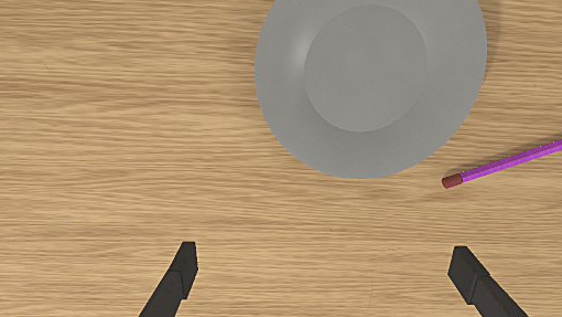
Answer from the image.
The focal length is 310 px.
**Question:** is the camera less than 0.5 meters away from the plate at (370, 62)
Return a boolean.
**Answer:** true

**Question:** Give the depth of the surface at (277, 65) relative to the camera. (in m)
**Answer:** 0.212 meters

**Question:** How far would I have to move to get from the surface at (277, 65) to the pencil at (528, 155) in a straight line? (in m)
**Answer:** 0.206 meters

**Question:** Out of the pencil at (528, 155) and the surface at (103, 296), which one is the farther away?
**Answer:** the surface at (103, 296)

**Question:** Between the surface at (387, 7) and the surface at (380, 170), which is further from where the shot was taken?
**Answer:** the surface at (380, 170)

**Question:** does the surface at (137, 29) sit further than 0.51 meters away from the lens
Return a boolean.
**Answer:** false

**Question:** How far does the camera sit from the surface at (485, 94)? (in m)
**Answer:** 0.229 meters

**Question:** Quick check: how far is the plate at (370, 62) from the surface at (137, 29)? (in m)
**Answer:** 0.164 meters

